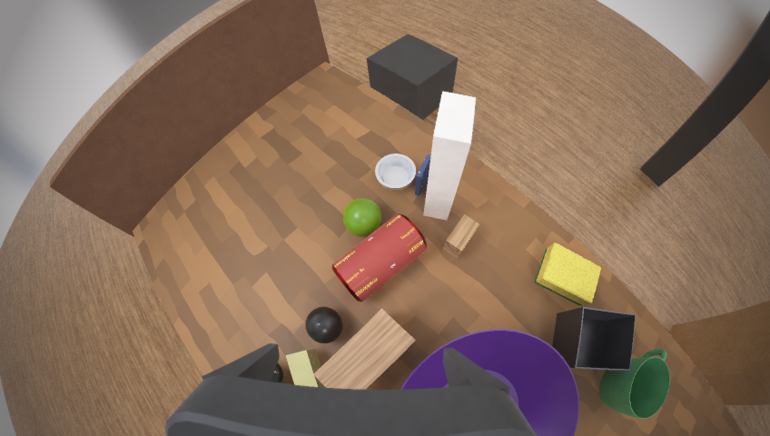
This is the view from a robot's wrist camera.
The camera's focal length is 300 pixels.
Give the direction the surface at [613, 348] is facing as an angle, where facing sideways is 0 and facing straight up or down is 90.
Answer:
0 deg
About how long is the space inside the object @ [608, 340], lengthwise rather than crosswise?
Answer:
9.7 centimetres
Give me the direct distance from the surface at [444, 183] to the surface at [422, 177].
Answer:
8.0 centimetres
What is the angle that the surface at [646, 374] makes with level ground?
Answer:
85 deg
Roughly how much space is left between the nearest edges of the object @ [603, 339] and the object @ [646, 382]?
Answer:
0.5 centimetres
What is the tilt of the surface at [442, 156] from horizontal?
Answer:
90 deg
